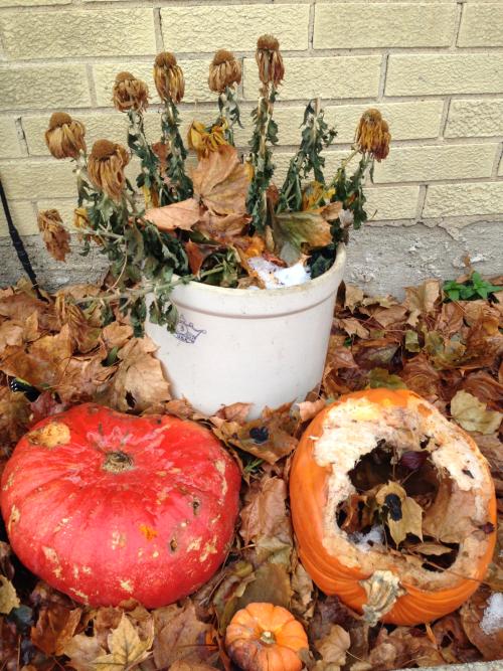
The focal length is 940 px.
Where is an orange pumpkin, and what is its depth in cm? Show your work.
Pixel: (443, 518)
Endpoints: (350, 395), (433, 619)
Size in the image = √((433 - 350)² + (619 - 395)²) = 239 px
True size ≈ 30.1 cm
Depth = focal length × true size / size in the image = 940 × 30.1 / 239 = 118.4 cm
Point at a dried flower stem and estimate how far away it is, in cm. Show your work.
Pixel: (263, 155)
Endpoints: (257, 231), (267, 82)
Size in the image = √((267 - 257)² + (231 - 82)²) = 149 px
True size ≈ 20.1 cm
Depth = focal length × true size / size in the image = 940 × 20.1 / 149 = 126.8 cm
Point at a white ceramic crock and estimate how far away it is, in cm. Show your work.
Pixel: (247, 341)
Endpoints: (163, 365), (332, 315)
Size in the image = √((332 - 163)² + (365 - 315)²) = 176 px
True size ≈ 24.3 cm
Depth = focal length × true size / size in the image = 940 × 24.3 / 176 = 129.8 cm
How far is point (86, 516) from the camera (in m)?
1.15
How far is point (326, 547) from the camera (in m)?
1.15
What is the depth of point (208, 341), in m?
1.27
